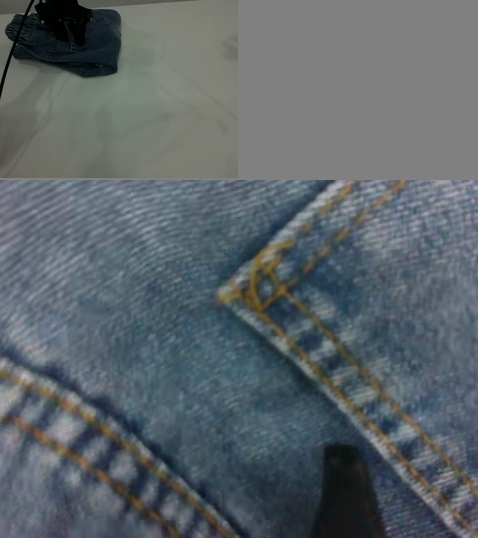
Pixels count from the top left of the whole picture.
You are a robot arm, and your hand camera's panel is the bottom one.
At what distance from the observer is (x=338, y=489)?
10.4cm

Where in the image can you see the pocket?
[442, 316]

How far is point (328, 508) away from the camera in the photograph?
0.10 m

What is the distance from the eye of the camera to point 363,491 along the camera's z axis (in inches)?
4.09

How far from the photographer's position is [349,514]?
0.10 m

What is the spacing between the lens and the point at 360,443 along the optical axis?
124mm

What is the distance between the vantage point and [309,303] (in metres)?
0.12

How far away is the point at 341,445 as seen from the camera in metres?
0.12

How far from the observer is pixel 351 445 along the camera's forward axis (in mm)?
124
